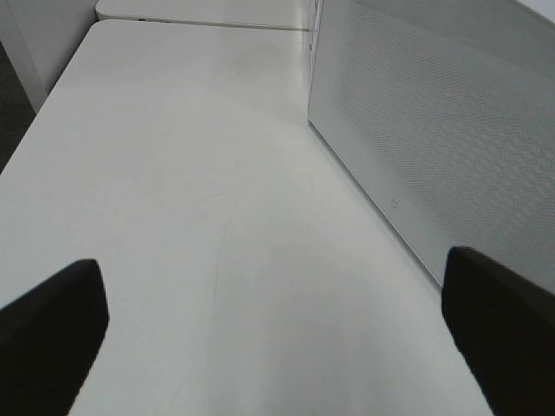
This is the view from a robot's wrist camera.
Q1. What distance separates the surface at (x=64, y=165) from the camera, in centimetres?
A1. Looks like 47.7 centimetres.

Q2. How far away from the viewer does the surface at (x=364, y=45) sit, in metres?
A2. I'd estimate 0.389 metres.

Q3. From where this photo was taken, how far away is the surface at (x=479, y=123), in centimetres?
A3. Somewhere near 29.8 centimetres.

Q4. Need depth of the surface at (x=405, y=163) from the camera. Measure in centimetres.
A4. The camera is 38.7 centimetres from the surface at (x=405, y=163).

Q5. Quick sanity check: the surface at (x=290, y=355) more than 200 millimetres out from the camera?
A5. Yes

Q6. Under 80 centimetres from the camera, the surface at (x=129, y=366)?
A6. Yes

